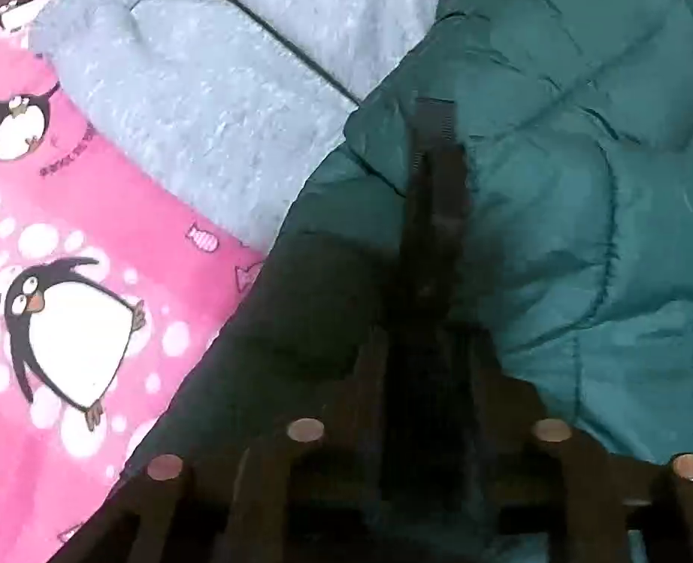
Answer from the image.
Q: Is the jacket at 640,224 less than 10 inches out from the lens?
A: Yes
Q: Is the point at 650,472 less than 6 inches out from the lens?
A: Yes
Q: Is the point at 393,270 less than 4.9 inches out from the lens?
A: No
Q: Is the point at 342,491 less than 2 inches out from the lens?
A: No
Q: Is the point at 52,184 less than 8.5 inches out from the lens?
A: Yes
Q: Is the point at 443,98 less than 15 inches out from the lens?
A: Yes
